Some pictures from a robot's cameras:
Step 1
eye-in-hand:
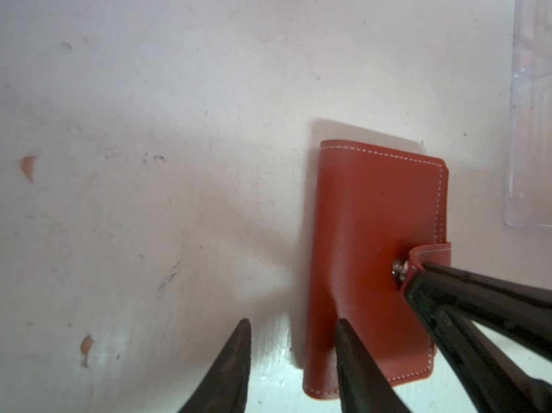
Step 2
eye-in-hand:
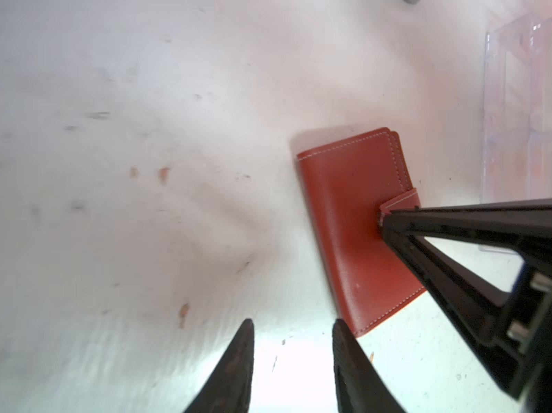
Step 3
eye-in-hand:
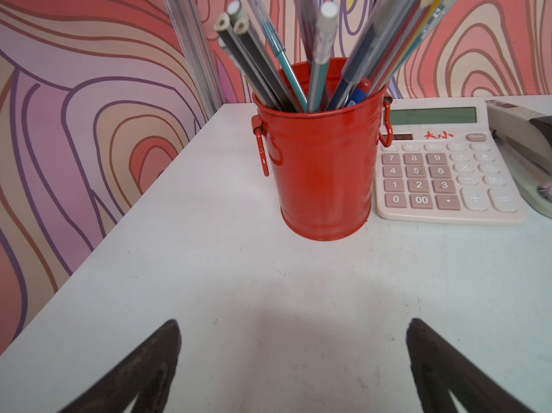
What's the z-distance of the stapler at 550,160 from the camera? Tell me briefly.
Looks like 17.7 centimeters.
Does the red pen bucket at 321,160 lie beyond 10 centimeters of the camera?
Yes
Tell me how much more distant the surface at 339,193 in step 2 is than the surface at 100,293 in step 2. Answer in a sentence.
Depth difference is 3.0 centimeters.
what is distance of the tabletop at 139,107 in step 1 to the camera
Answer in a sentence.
The tabletop at 139,107 in step 1 sits about 9.2 centimeters away.
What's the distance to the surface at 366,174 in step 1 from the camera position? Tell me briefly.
About 10.5 centimeters from the camera.
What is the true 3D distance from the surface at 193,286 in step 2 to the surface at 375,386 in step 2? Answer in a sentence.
That's roughly 8.9 centimeters.
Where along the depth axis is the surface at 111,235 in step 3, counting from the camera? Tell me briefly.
Looks like 27.1 centimeters.
